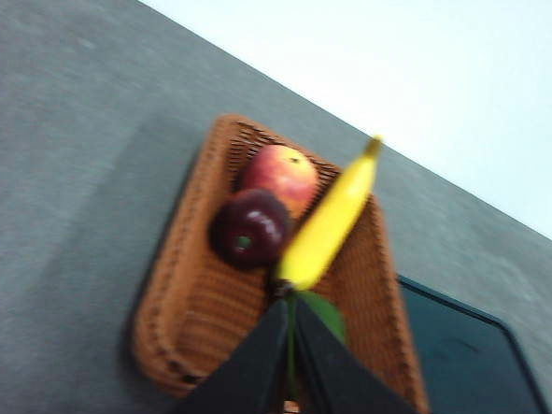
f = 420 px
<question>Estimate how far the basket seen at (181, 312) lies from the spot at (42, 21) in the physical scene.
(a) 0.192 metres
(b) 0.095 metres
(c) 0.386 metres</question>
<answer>(c) 0.386 metres</answer>
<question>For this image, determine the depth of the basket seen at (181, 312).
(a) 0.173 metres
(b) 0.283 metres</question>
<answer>(b) 0.283 metres</answer>
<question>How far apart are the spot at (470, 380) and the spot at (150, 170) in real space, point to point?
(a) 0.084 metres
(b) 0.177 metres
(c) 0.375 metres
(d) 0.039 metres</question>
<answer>(c) 0.375 metres</answer>
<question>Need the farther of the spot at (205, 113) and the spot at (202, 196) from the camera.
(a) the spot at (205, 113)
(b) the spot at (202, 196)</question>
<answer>(a) the spot at (205, 113)</answer>
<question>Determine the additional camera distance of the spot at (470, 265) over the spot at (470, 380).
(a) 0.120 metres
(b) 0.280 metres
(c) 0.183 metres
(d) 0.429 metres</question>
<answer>(c) 0.183 metres</answer>
